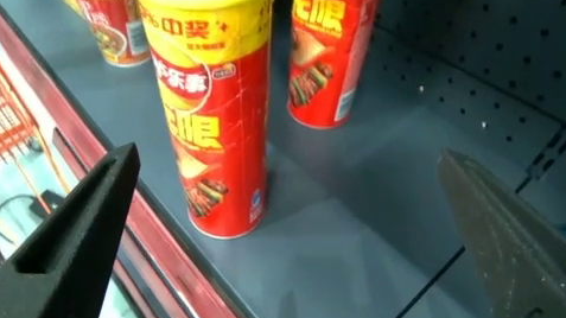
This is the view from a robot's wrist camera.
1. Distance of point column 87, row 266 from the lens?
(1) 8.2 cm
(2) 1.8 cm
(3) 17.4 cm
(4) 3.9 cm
1
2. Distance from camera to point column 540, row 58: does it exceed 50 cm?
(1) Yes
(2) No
2
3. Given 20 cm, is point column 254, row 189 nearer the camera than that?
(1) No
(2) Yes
1
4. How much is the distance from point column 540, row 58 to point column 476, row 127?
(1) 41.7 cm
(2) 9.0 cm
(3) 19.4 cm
2
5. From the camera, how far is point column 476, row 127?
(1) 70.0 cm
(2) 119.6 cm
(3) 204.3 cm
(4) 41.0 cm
4
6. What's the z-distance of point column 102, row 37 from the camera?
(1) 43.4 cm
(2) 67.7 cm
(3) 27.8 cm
1
